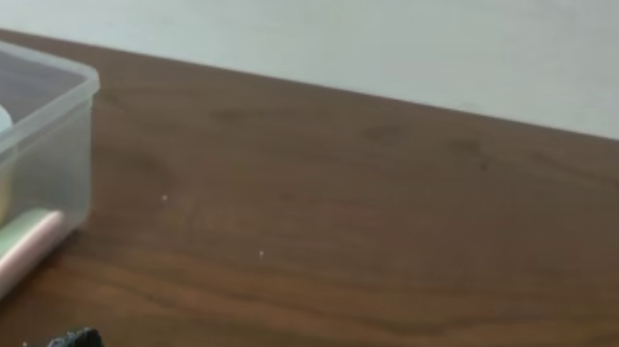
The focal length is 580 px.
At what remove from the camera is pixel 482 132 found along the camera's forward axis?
57.9 cm

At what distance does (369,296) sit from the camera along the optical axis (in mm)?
360

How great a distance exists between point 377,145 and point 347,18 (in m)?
0.129

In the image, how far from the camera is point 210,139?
512 mm

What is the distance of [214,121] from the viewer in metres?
0.541

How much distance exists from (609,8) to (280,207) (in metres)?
0.358

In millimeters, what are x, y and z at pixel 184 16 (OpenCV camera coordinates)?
(-123, -156, 591)

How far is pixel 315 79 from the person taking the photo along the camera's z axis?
23.79 inches

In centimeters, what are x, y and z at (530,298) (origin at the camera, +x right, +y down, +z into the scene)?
(14.7, 8.3, 37.0)

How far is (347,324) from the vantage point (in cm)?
33.8

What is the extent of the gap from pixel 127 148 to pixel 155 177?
1.92 inches

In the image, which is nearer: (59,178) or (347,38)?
(59,178)

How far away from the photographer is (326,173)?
48.4 cm

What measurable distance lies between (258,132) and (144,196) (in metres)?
0.136

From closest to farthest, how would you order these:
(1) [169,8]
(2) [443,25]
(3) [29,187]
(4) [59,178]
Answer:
(3) [29,187] → (4) [59,178] → (2) [443,25] → (1) [169,8]

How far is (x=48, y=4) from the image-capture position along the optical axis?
2.007ft

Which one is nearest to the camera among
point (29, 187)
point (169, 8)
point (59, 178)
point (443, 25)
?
point (29, 187)

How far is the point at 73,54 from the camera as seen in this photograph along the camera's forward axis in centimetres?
61.4

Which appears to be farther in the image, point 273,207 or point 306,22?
point 306,22

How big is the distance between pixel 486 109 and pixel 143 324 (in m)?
0.403

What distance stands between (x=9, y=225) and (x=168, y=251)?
0.301ft

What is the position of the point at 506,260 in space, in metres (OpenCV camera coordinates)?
(0.142, 0.063, 0.402)

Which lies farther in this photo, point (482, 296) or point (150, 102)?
point (150, 102)
